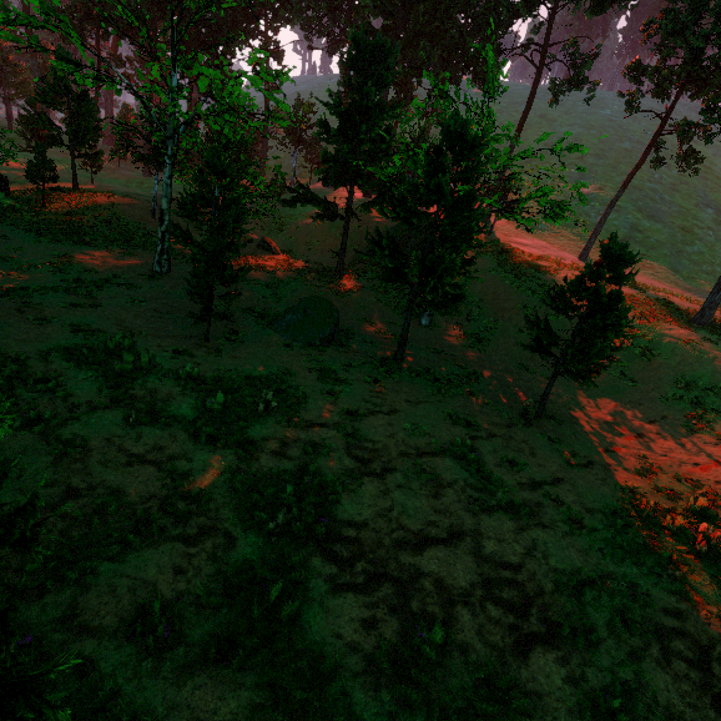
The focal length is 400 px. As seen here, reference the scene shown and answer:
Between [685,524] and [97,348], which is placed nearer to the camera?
[685,524]

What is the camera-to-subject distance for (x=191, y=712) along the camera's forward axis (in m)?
4.60

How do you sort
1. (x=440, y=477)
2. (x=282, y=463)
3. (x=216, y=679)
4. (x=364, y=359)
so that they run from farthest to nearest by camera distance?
1. (x=364, y=359)
2. (x=440, y=477)
3. (x=282, y=463)
4. (x=216, y=679)

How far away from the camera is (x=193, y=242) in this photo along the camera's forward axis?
15229mm

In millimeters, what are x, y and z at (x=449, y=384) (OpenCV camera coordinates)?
(3304, 912, 14944)

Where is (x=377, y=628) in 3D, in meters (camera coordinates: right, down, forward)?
(0.24, 4.00, 5.99)

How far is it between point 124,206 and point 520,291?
2811cm

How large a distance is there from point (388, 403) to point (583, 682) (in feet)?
26.0

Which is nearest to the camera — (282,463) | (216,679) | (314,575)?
(216,679)

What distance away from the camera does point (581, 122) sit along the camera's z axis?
70.7 metres

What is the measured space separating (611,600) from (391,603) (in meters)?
4.26

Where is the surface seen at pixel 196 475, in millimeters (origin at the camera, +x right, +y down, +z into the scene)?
(-3350, 2355, 8072)

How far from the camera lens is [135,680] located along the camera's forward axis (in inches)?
187

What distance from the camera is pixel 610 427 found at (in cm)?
1500

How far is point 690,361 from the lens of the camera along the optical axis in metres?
18.2

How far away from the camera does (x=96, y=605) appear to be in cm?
542

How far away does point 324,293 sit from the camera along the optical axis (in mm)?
21223

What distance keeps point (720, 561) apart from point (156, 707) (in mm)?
11121

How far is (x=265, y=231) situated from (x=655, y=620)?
33.7 metres

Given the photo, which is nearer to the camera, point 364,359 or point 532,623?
point 532,623

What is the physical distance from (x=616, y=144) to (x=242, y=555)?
269 ft

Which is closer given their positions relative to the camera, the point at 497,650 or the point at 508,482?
the point at 497,650

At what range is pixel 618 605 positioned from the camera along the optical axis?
7.38m
